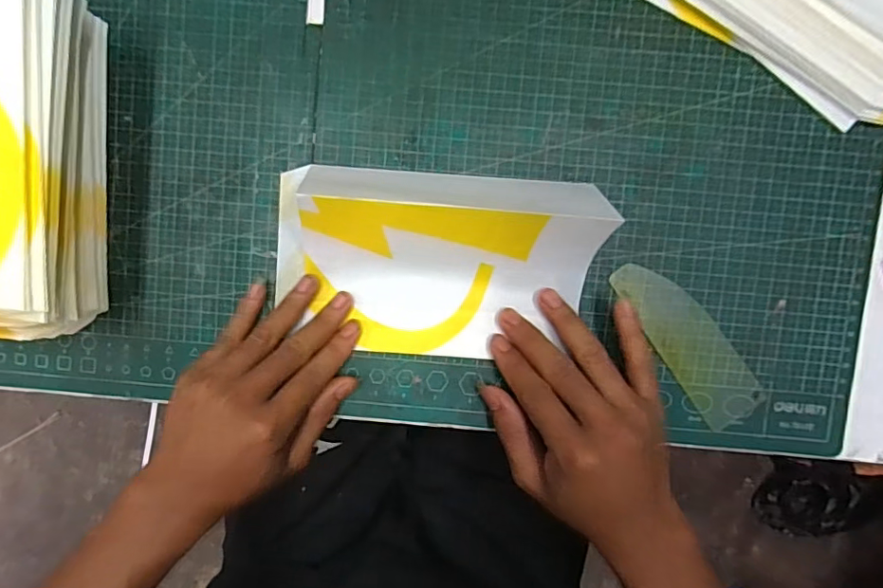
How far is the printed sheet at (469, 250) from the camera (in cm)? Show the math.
Endpoints: (278, 202), (620, 226)
Physical size ≈ 20.5 cm
Size in the image = √((620 − 278)² + (226 − 202)²) = 343 px
Focal length ≈ 530 px
Depth = focal length × physical size / size in the image = 530 × 20.5 / 343 = 31.7 cm
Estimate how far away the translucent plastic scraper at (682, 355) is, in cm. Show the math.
Endpoints: (630, 263), (742, 422)
Physical size ≈ 12.5 cm
Size in the image = √((742 − 630)² + (422 − 263)²) = 194 px
Depth = focal length × physical size / size in the image = 530 × 12.5 / 194 = 34.1 cm
